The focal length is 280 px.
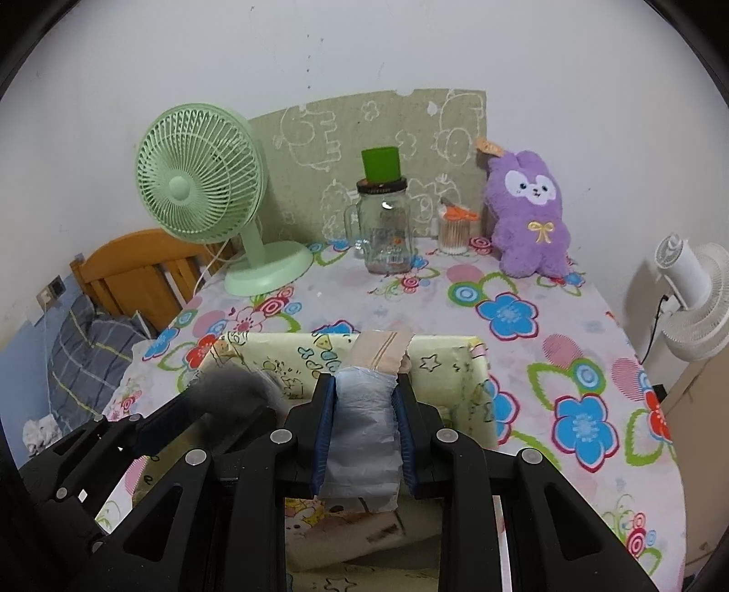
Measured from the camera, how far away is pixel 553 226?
33.0cm

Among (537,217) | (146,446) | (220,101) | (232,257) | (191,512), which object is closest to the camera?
(191,512)

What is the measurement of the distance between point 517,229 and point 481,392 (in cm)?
31.1

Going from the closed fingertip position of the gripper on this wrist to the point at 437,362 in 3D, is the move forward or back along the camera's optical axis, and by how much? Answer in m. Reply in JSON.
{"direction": "forward", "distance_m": 0.047}

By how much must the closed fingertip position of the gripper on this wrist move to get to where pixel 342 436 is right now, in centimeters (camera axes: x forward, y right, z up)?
(-3.1, -0.9, -1.1)

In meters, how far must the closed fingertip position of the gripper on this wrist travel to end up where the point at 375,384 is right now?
0.02

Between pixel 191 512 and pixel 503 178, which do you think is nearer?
pixel 191 512

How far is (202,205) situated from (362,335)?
304 mm

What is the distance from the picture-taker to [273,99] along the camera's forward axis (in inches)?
15.10

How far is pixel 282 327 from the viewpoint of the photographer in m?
0.36

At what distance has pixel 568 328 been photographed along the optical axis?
27.6cm

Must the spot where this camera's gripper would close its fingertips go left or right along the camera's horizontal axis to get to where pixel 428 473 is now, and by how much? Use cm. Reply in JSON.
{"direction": "right", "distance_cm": 1.7}

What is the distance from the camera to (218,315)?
403 mm

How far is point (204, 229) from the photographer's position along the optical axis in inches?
13.09

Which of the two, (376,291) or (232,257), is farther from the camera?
(232,257)

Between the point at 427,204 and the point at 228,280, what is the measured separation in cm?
38.7

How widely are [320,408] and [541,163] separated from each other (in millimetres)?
499

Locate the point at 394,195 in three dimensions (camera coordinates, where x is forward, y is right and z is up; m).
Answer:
(0.350, 0.043, 0.155)

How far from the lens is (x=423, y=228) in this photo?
509 mm

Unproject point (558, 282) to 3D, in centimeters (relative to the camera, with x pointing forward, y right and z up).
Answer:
(34.9, 29.7, 4.6)

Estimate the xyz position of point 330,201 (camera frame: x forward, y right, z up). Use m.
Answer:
(0.505, -0.062, 0.212)

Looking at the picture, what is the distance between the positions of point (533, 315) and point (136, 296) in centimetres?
107.6

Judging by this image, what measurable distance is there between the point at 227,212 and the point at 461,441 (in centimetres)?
36.6

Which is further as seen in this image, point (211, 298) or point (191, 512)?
point (211, 298)

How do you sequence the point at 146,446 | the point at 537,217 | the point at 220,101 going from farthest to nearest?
the point at 220,101, the point at 537,217, the point at 146,446

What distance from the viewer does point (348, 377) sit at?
11.1cm

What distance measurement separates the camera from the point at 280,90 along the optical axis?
0.37 m
